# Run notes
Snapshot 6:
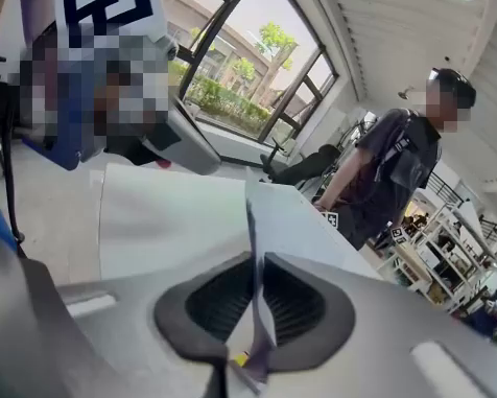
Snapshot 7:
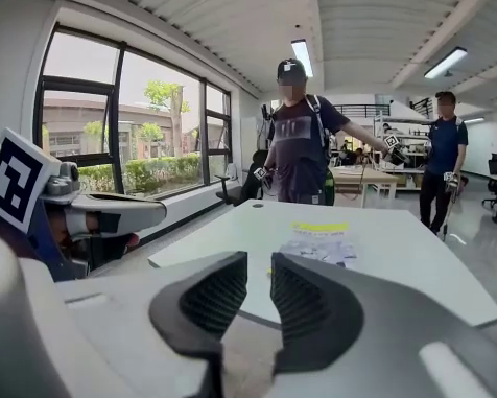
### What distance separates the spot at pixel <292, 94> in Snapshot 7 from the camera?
I'd say 0.8 metres.

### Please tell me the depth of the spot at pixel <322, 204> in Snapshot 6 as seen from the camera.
It's roughly 0.6 metres from the lens.

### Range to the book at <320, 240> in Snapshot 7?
Its depth is about 0.4 metres.

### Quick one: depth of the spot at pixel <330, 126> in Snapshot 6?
Approximately 2.7 metres.

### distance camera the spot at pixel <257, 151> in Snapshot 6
The camera is 2.7 metres from the spot at pixel <257, 151> in Snapshot 6.

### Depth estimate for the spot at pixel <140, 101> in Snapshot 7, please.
Roughly 1.7 metres.

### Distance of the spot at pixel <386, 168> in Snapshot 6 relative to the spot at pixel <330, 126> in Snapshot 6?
Best guess: 2.8 metres.

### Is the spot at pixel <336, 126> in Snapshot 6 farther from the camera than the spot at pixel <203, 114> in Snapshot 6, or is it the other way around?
The spot at pixel <336, 126> in Snapshot 6 is further.

